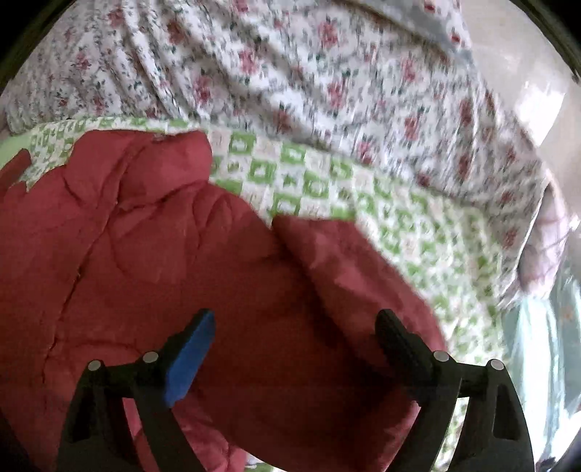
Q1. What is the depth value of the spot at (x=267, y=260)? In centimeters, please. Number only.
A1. 20.1

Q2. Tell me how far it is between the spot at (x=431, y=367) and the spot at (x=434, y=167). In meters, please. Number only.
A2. 0.421

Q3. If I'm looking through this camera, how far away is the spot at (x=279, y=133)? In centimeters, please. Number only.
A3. 33.5

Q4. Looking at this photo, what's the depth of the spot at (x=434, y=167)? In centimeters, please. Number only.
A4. 35.6

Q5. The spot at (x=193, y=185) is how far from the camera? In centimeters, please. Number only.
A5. 25.0

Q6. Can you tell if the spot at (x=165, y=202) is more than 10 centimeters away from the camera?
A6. Yes.

